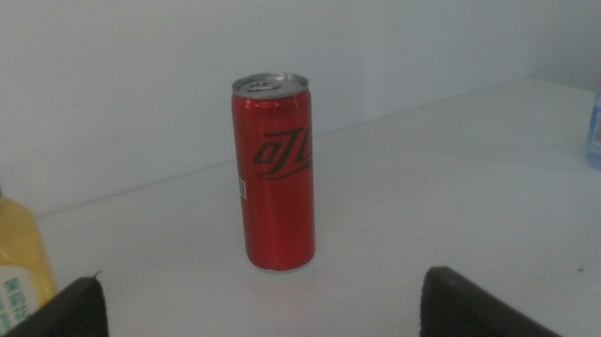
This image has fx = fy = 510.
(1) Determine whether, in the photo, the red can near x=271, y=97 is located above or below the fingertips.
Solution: above
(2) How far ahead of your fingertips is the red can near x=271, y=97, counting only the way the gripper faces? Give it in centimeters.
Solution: approx. 22.2 centimeters
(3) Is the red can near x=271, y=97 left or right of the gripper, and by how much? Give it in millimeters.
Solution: right: 13 millimeters
